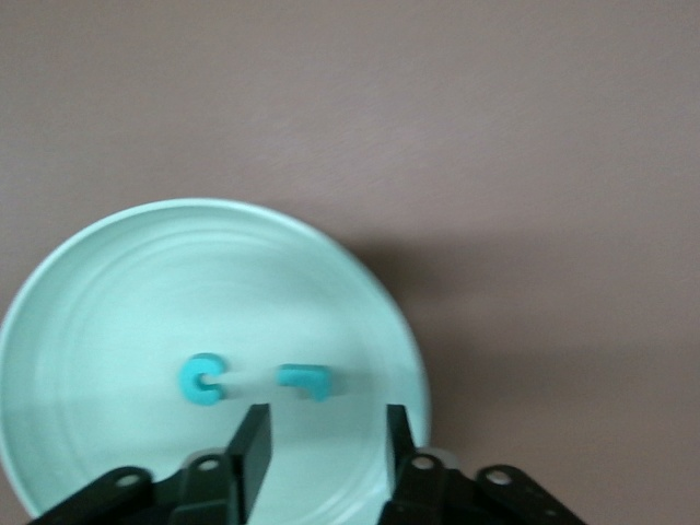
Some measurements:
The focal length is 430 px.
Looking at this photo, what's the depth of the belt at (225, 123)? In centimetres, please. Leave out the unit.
Belt not found

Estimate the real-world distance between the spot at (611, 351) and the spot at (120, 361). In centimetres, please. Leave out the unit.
23.9

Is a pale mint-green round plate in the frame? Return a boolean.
True

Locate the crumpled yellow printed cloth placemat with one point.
Not in this picture

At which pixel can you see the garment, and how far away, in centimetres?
Not in view

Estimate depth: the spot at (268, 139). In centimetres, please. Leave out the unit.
19.6

